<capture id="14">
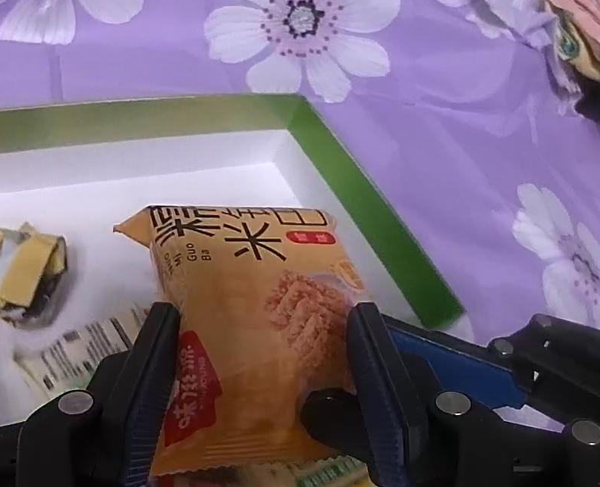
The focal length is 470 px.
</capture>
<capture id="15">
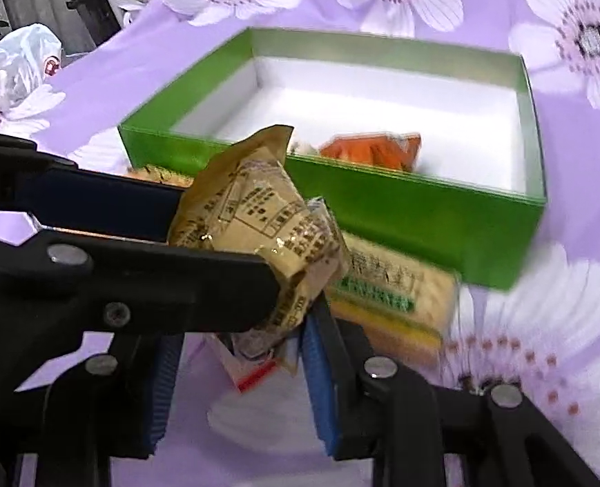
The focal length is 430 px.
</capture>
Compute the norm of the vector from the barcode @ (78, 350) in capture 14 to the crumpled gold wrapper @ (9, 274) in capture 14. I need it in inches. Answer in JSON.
{"estimate_in": 2.0}
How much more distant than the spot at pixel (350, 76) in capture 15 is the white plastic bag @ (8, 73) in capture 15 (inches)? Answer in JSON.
{"estimate_in": 11.5}
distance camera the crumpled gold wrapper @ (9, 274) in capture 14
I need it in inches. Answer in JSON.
{"estimate_in": 7.5}
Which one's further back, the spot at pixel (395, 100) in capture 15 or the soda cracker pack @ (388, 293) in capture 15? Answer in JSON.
{"estimate": "spot at pixel (395, 100) in capture 15"}
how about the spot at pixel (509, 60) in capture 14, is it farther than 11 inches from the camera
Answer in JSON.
{"estimate": true}
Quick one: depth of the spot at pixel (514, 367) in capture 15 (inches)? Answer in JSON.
{"estimate_in": 7.8}
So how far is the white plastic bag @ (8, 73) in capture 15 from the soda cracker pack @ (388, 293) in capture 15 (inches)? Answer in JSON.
{"estimate_in": 34.3}
